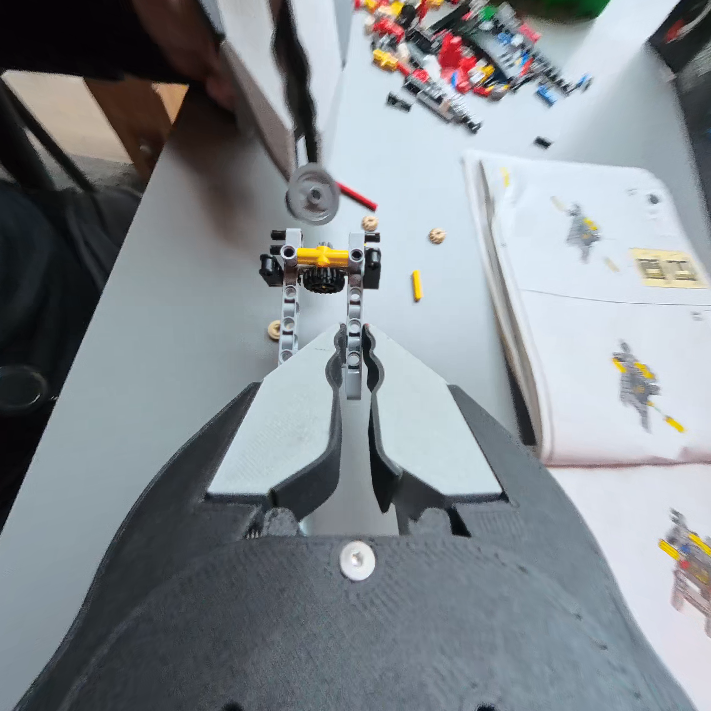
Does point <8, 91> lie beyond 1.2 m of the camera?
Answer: no
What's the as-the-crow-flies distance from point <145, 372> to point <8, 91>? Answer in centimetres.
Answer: Somewhere around 71.5 cm.
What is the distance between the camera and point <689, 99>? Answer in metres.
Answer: Around 0.328 m.
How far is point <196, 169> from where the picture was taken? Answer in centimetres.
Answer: That's 22.4 cm.
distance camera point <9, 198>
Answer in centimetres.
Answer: Roughly 23.8 cm from the viewpoint.
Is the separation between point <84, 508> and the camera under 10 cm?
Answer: no
